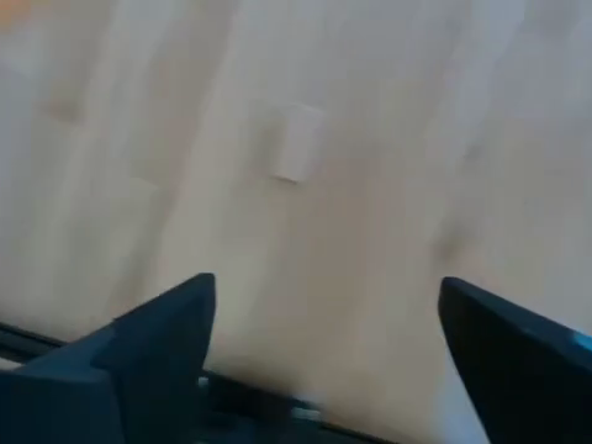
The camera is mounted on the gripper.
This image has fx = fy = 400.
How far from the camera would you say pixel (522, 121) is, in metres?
0.37 metres or so.
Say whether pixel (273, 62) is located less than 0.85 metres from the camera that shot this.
yes
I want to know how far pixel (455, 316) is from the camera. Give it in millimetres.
Somewhere near 97 millimetres.
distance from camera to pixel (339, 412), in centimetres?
It's 39 centimetres away.
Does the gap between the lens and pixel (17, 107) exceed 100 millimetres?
yes
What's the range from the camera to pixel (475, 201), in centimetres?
38 centimetres from the camera.
